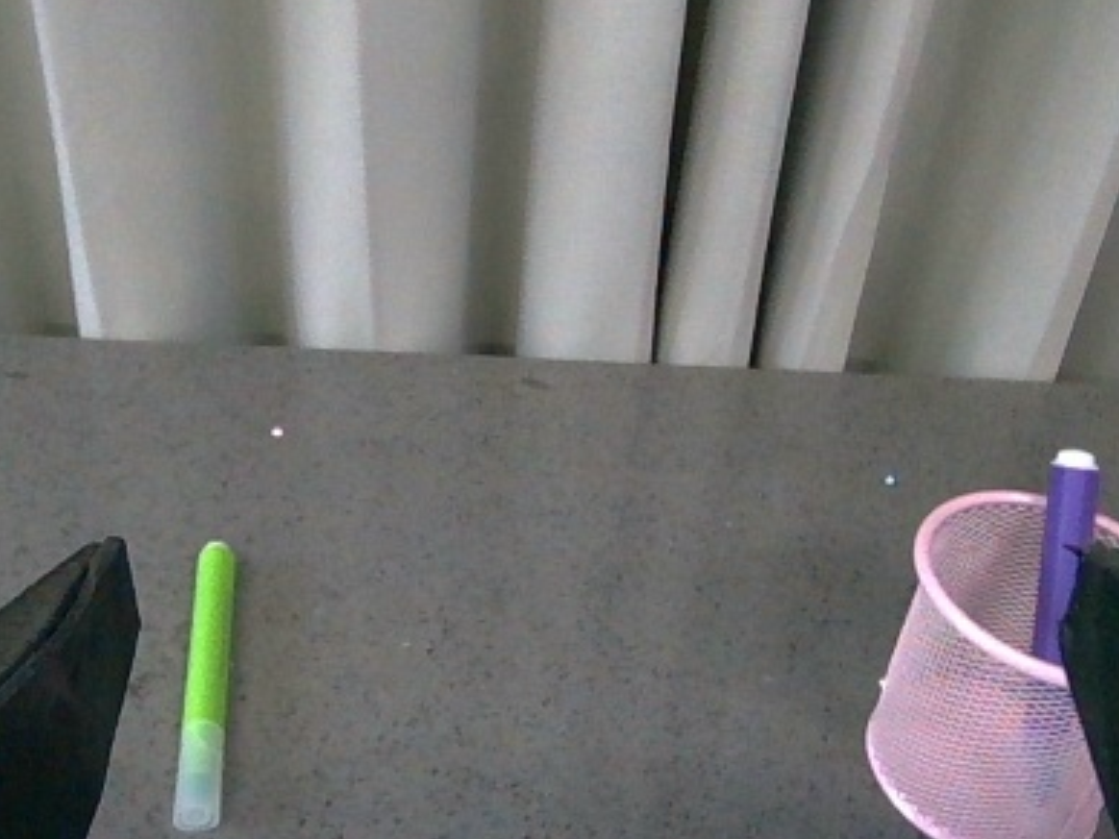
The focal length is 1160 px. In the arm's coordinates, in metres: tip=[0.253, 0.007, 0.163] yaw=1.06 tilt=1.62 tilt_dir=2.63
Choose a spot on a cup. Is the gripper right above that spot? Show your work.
Cup: pixel (990, 693)
Going straight down, the gripper lands: below the image
Error right in the image: about 0.157 m
Error up in the image: about 0.189 m
Image right, in the arm's axes = (cos(yaw), sin(yaw)) = (cos(1.06), sin(1.06)) = (0.489, 0.872)
Image up, in the arm's axes = (-sin(yaw), cos(yaw)) = (-0.872, 0.489)
Move = error right * image right + error up * image up = 0.157 * (0.489, 0.872) + 0.189 * (-0.872, 0.489) = (-0.088, 0.229) m
Target = tip + move = (0.253, 0.007) + (-0.088, 0.229) = (0.165, 0.236) m
Length of the move = sqrt((-0.088)^2 + 0.229^2) = 0.245 m
Lined up (within 0.02 m)? 0.245 >= 0.02, so no
